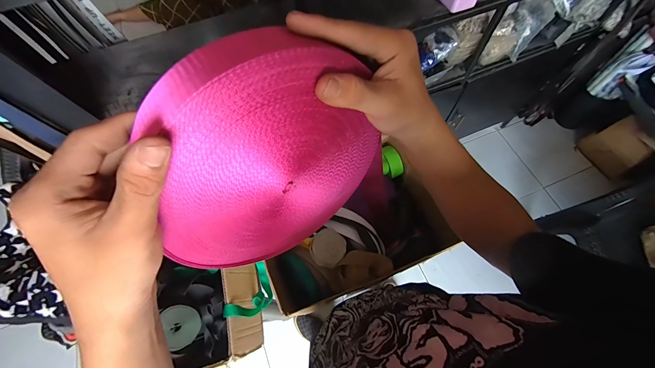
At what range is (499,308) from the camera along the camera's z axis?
0.275 meters

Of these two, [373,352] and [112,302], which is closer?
[112,302]

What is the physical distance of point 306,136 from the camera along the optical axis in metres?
0.198

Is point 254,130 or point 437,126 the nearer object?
point 254,130

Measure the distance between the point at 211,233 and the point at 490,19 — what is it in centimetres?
101.9

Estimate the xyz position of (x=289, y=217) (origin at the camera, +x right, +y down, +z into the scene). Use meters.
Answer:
(-0.035, 0.030, 0.255)

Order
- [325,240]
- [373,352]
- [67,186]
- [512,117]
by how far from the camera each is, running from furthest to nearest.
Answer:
1. [512,117]
2. [325,240]
3. [373,352]
4. [67,186]

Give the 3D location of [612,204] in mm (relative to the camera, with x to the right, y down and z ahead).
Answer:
(1078, 76, 1049)

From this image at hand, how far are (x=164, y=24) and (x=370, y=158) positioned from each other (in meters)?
2.608

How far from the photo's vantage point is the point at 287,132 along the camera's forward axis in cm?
18.7

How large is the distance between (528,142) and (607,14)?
0.721 meters

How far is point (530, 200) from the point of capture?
155.0 cm

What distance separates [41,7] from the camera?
585 millimetres

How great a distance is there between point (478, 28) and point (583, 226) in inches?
34.50

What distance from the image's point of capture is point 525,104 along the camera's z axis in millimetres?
1488

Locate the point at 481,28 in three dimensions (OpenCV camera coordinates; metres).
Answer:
(0.477, -0.481, 0.857)

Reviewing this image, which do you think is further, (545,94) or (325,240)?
(545,94)

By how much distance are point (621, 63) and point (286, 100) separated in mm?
1811

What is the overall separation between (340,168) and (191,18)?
250.7cm

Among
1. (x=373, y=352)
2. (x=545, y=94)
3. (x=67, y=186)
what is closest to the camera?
(x=67, y=186)

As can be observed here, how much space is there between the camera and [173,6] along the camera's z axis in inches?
81.80

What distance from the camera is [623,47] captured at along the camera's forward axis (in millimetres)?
1229

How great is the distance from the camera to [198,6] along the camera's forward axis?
2.071 metres
